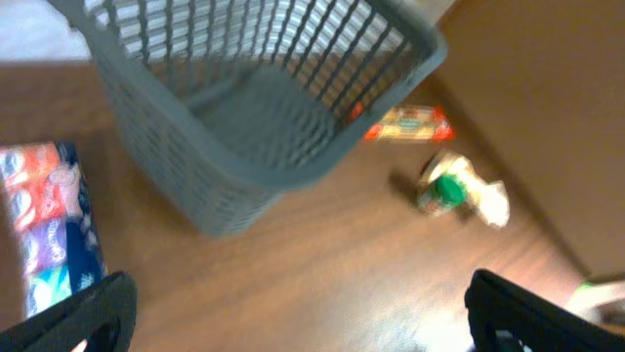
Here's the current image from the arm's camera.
(1) In the camera image, which way should you not move to go from the green-lidded jar toward the long Kleenex tissue pack, right or left?
Solution: right
(2) To touch the green-lidded jar, would the camera have to travel farther than the long Kleenex tissue pack is from it?
Solution: yes
(3) Suppose the planner mirrors the frame horizontally. Which side, left or right, holds the long Kleenex tissue pack?
Solution: right
(4) If the arm reached for the image centre instead of the green-lidded jar, which way would it be off from the green-lidded jar, right or left?
Solution: left
